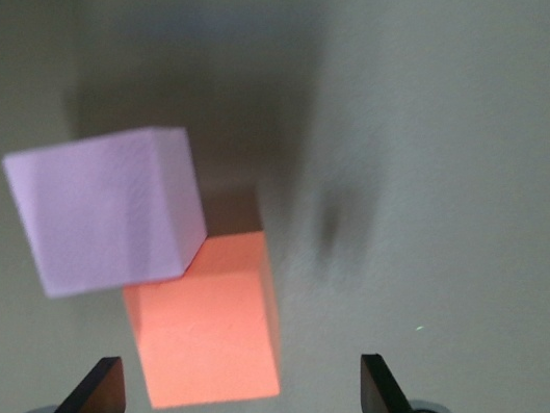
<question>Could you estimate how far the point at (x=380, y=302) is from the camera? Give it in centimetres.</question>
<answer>22.4 centimetres</answer>
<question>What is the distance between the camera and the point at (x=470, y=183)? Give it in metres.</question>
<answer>0.210 metres</answer>
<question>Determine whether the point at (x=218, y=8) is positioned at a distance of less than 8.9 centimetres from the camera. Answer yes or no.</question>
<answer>No</answer>
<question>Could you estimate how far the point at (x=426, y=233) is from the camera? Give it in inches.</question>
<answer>8.5 inches</answer>
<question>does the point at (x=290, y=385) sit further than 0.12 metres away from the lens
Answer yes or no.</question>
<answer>Yes</answer>
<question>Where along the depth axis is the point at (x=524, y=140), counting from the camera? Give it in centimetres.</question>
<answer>20.6 centimetres</answer>
